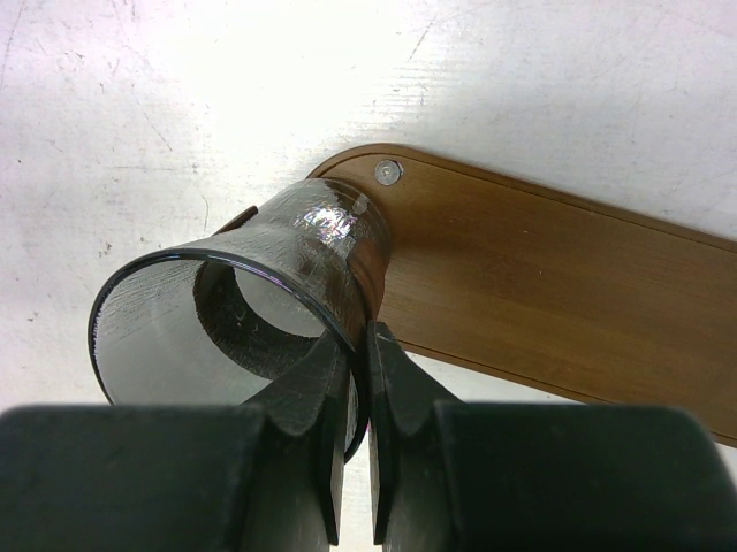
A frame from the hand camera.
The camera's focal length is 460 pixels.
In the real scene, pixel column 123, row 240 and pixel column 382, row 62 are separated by 182mm, point to point.
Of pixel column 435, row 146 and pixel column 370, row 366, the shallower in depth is pixel column 370, row 366.
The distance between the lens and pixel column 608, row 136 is 219mm.
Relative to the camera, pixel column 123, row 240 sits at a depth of 271mm.
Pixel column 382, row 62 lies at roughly 221mm from the camera.
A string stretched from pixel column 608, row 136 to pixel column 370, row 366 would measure 188mm.
